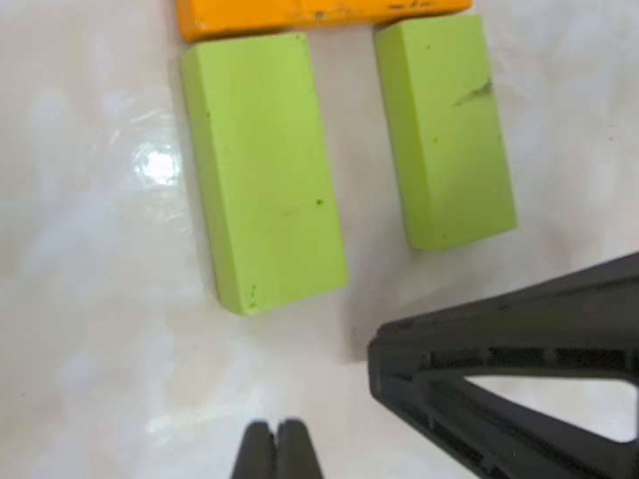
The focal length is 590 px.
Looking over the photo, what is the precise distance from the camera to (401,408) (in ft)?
0.493

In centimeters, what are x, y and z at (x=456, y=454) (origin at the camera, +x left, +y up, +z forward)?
(-3.0, -4.3, 14.6)

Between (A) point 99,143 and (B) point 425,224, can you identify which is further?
(B) point 425,224

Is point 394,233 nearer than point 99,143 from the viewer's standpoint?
No

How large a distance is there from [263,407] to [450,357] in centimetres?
4.8

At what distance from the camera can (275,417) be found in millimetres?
160

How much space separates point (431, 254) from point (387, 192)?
2.3 cm

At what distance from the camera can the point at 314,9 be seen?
144mm

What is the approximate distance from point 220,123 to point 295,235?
3.1cm

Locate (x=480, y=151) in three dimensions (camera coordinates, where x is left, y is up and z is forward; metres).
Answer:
(-0.045, 0.024, 0.171)

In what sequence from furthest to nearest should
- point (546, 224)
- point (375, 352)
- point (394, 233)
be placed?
1. point (546, 224)
2. point (394, 233)
3. point (375, 352)

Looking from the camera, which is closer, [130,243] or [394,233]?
[130,243]

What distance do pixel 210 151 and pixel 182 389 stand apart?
5.4 cm

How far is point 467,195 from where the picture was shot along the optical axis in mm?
169

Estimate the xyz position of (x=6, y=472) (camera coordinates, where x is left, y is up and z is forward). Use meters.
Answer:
(0.066, -0.045, 0.131)

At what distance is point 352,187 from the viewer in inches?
6.63

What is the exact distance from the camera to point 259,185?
0.139 metres

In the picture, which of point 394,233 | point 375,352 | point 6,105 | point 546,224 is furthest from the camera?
point 546,224

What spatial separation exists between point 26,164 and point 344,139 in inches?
3.25

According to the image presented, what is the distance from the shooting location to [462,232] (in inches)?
6.64

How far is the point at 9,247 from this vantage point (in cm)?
12.7

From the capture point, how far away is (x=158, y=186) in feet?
0.465

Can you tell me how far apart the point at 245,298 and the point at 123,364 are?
3.2 centimetres
